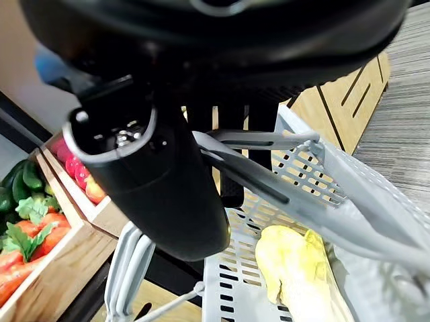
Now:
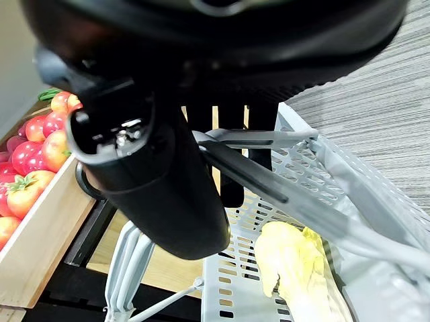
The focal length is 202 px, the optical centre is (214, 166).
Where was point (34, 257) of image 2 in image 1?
hidden
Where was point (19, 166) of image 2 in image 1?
hidden
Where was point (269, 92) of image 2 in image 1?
on the gripper
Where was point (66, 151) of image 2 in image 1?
hidden
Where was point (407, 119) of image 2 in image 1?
out of view
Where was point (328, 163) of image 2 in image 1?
moved
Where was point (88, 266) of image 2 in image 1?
hidden
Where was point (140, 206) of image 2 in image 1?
on the gripper
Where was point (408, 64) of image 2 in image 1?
out of view
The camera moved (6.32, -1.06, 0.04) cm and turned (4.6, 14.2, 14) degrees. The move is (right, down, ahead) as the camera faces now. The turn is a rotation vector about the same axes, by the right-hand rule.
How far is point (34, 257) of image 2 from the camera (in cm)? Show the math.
Same point in image 1: hidden, so can't triangulate
Depth by eye ≈ 25.2 cm
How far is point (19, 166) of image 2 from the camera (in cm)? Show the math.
Same point in image 1: hidden, so can't triangulate
Depth by eye ≈ 38.6 cm
